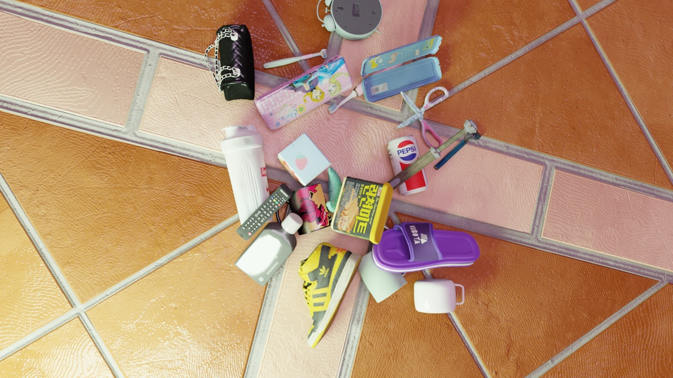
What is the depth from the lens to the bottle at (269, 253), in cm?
105.4
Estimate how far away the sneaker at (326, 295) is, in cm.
107.9
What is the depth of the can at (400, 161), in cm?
113.5
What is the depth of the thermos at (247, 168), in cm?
107.4
